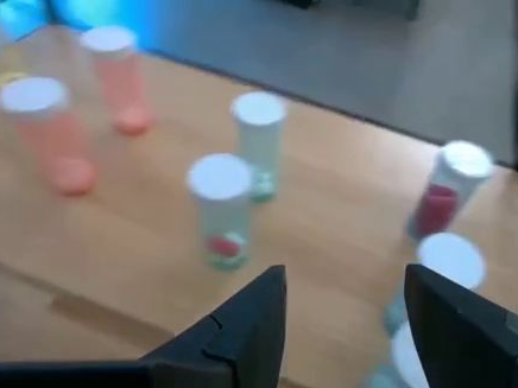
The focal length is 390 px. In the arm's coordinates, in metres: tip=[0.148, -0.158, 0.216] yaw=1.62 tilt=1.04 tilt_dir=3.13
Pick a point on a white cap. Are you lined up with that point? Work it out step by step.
White cap: pixel (448, 254)
Where the gripper would land if lowered straight down: (318, 373)
Gap right in the picture ≈ 0.046 m
Gap up in the picture ≈ 0.030 m
Picture right, in the arm's axes = (cos(yaw), sin(yaw)) = (cos(1.62), sin(1.62)) = (-0.049, 0.999)
Picture up, in the arm's axes = (-sin(yaw), cos(yaw)) = (-0.999, -0.049)
Move = gap right * picture right + gap up * picture up = 0.046 * (-0.049, 0.999) + 0.030 * (-0.999, -0.049) = (-0.032, 0.044) m
Goal = tip + move = (0.148, -0.158) + (-0.032, 0.044) = (0.116, -0.114) m
Length of the move = sqrt((-0.032)^2 + 0.044^2) = 0.054 m
Lined up (within 0.02 m)? 0.054 >= 0.02, so no
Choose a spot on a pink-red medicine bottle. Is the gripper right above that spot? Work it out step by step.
Pink-red medicine bottle: pixel (108, 42)
Where the gripper would land if lowered straight down: (318, 373)
Gap right in the picture ≈ -0.125 m
Gap up in the picture ≈ 0.153 m
Picture right, in the arm's axes = (cos(yaw), sin(yaw)) = (cos(1.62), sin(1.62)) = (-0.049, 0.999)
Picture up, in the arm's axes = (-sin(yaw), cos(yaw)) = (-0.999, -0.049)
Move = gap right * picture right + gap up * picture up = -0.125 * (-0.049, 0.999) + 0.153 * (-0.999, -0.049) = (-0.147, -0.132) m
Goal = tip + move = (0.148, -0.158) + (-0.147, -0.132) = (0.001, -0.290) m
Length of the move = sqrt((-0.147)^2 + (-0.132)^2) = 0.198 m
Lined up (within 0.02 m)? 0.198 >= 0.02, so no
